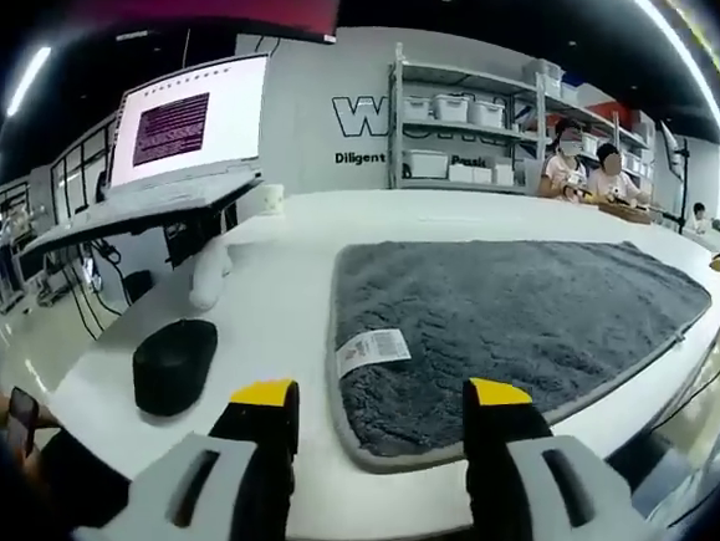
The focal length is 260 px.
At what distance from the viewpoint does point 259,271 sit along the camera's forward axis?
0.34 m

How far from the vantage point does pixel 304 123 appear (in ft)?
8.09

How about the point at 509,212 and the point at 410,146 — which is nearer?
the point at 509,212

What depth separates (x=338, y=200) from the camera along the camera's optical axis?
873 mm

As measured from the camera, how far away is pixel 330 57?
7.121 ft

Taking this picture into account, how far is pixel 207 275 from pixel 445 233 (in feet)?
1.32

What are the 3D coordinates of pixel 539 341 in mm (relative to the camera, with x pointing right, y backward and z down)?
(147, -175, 60)

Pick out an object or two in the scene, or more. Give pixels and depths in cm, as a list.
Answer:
- white table (286, 305): 25.8 cm
- stand (162, 210): 16.7 cm
- white label (373, 350): 17.8 cm
- grey fluffy towel (522, 311): 21.8 cm

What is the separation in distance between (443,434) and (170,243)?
7.330ft

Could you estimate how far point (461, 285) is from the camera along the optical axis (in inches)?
10.82

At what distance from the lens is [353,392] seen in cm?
14.9

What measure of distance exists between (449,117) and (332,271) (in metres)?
2.27

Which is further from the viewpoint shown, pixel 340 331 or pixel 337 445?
pixel 340 331

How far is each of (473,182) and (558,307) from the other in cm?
251.7

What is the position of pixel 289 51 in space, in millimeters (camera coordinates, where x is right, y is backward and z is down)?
(-840, -2075, -2400)

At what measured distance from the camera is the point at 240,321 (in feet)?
0.76

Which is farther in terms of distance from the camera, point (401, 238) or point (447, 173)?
point (447, 173)

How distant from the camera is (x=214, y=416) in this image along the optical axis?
13.1cm
